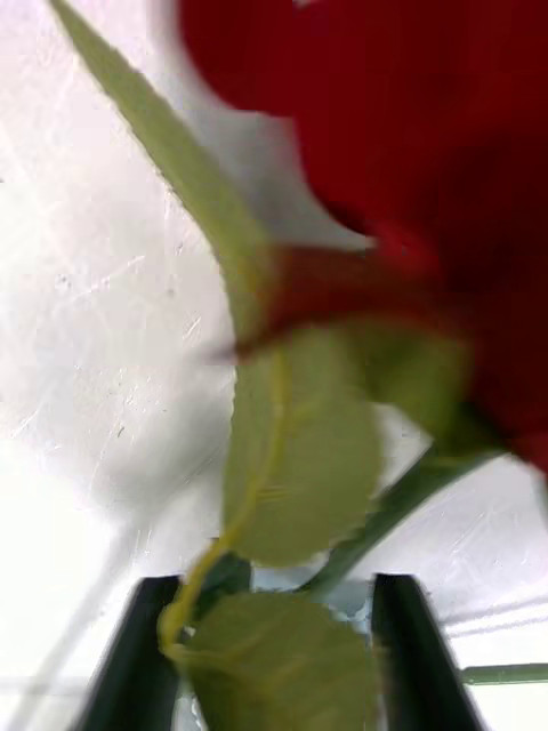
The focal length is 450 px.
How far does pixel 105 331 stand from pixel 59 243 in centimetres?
1.7

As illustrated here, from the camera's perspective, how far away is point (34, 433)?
0.093 meters

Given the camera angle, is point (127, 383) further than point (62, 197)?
Yes

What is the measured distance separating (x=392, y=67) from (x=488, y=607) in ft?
0.560

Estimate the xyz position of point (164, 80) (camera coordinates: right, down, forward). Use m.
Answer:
(-0.014, -0.040, 0.062)

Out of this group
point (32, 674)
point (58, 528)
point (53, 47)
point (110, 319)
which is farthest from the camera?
point (32, 674)

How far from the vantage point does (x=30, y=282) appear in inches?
2.96

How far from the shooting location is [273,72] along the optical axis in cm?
6.5

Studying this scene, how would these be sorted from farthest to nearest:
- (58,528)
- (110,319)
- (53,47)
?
(58,528) > (110,319) > (53,47)

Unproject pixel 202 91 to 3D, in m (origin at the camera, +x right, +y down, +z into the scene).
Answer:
(-0.009, -0.040, 0.064)

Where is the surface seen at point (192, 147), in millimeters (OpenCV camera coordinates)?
(-12, -33, 68)

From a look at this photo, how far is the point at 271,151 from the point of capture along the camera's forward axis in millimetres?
69

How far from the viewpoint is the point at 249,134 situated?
0.067m

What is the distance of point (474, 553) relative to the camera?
137 millimetres

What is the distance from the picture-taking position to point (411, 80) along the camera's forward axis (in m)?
0.065

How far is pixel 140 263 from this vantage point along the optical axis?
0.248 feet

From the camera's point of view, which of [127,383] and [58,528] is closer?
[127,383]

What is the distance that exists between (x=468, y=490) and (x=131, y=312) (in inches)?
3.84

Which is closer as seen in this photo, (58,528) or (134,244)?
(134,244)

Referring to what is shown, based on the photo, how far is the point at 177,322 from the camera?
82 mm

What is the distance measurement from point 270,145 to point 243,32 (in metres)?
0.015
